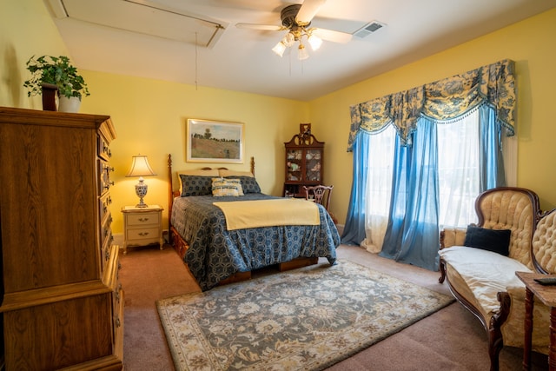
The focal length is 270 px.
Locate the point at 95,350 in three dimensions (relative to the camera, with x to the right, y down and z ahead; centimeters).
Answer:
(-92, 83, 135)

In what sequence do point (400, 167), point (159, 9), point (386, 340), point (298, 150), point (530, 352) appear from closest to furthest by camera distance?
point (530, 352), point (386, 340), point (159, 9), point (400, 167), point (298, 150)

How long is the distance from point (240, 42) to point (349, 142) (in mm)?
2332

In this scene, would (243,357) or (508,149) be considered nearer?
(243,357)

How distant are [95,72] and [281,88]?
2.75 metres

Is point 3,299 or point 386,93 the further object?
point 386,93

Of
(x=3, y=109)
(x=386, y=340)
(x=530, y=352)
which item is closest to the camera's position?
(x=3, y=109)

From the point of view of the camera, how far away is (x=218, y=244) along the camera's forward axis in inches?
99.0

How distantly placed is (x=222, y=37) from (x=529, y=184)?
11.1 feet

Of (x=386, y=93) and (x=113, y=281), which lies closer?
(x=113, y=281)

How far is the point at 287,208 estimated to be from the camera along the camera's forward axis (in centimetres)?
294

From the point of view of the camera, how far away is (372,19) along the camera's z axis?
2518 mm

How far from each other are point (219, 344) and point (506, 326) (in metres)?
1.69

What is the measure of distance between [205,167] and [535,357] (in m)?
4.29

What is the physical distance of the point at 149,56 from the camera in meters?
3.33

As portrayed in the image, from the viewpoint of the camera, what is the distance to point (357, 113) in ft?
14.0

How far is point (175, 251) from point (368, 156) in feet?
10.6

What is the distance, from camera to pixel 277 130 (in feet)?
17.2

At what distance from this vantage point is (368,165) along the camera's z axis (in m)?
4.19

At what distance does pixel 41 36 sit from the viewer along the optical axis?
2184mm

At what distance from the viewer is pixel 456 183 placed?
3.11 meters

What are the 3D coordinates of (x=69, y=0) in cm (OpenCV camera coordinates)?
(-172, -153, 221)

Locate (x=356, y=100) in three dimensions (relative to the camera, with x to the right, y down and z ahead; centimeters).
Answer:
(128, -139, 438)
